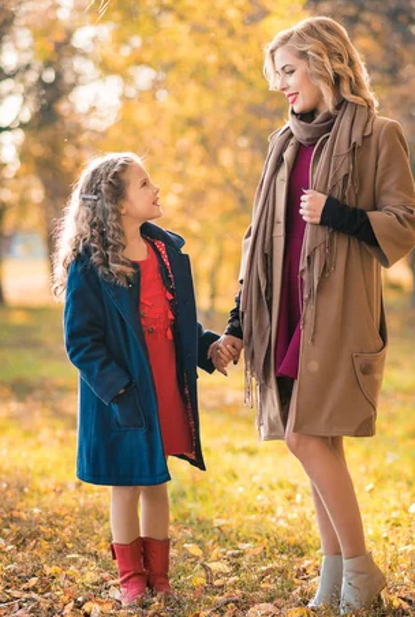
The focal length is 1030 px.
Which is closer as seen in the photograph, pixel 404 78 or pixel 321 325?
pixel 321 325

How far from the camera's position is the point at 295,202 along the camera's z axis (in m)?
4.26

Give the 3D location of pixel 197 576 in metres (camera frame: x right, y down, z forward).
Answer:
(-0.05, 1.29, 4.95)

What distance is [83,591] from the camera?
187 inches

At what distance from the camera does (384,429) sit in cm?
982

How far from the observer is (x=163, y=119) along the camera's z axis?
1989 centimetres

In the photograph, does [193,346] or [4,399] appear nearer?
[193,346]

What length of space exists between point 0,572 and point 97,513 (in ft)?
4.06

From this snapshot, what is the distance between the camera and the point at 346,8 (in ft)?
54.7

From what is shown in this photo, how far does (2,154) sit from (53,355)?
24.6 ft

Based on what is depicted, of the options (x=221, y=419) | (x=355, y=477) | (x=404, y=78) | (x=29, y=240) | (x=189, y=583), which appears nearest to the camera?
(x=189, y=583)

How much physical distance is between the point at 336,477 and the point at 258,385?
49 centimetres

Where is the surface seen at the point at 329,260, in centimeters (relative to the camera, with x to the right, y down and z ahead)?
(48, -19, 404)

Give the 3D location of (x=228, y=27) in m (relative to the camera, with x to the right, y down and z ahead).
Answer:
(0.29, -3.90, 14.37)

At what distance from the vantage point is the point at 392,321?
1002 inches

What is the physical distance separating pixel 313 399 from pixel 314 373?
0.34ft

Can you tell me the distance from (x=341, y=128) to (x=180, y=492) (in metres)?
3.67

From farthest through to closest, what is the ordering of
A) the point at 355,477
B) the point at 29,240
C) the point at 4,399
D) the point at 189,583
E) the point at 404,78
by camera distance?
the point at 29,240 → the point at 404,78 → the point at 4,399 → the point at 355,477 → the point at 189,583

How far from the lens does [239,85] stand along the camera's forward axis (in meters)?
15.0

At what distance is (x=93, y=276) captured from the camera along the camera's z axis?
440cm

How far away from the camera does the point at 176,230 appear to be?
22809 mm

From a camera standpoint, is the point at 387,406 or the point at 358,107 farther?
the point at 387,406

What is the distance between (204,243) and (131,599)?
19.9 m
